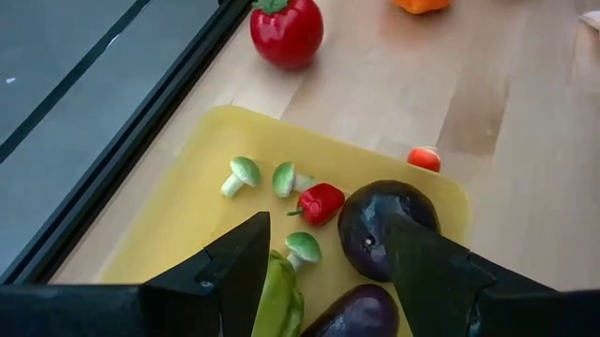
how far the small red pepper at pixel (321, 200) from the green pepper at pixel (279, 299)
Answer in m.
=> about 0.079 m
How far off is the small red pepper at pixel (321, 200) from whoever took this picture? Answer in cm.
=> about 22.9 cm
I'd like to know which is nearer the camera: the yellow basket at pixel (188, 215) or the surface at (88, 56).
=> the yellow basket at pixel (188, 215)
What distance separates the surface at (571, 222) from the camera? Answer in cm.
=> about 23.5 cm
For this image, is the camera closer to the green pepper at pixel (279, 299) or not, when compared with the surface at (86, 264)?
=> yes
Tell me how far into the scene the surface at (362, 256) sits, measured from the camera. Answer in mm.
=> about 194 mm
